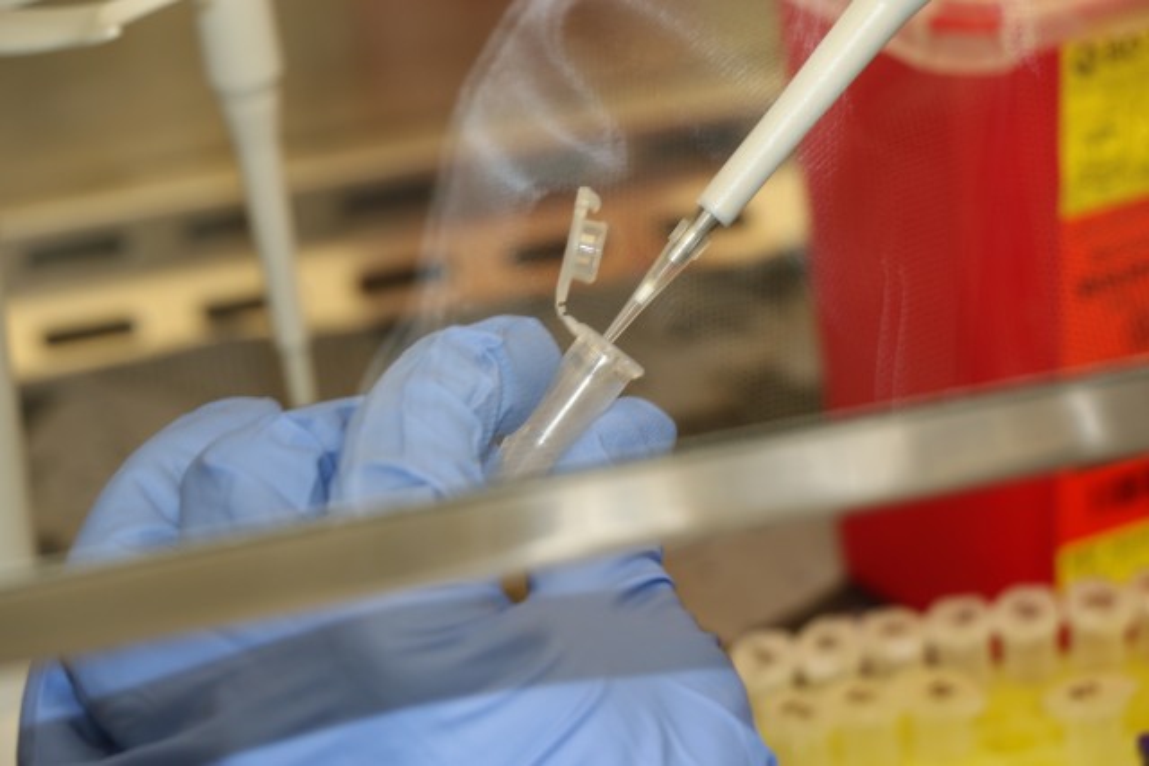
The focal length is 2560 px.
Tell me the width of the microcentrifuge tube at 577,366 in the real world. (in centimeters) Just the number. 1.1
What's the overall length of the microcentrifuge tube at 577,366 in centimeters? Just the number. 3.7
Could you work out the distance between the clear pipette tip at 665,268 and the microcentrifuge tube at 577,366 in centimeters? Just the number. 1.9
